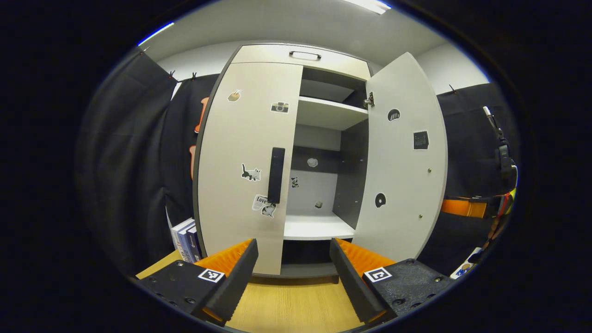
[INFO] nearest to cam (point (186, 107)|point (259, 83)): point (259, 83)
[INFO] point (307, 138) depth estimate: 68.2 centimetres
[INFO] point (286, 117) z distance from camera: 37.3 centimetres
